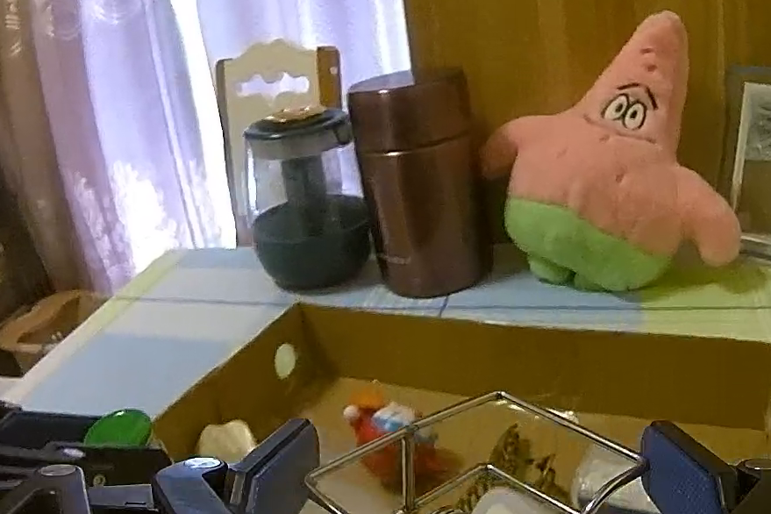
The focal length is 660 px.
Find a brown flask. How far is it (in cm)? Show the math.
Position in the image: (411, 119)
Opposite edges: (364, 191), (477, 175)
Span in the image = √((477 − 364)² + (191 − 175)²) = 114 px
True span ≈ 10.2 cm
Depth = focal length × true span / span in the image = 660 × 10.2 / 114 = 59.1 cm
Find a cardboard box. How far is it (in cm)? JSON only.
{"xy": [621, 381], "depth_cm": 39.6}
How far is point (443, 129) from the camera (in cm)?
54.7
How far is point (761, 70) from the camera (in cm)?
54.0
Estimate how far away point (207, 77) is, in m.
1.51
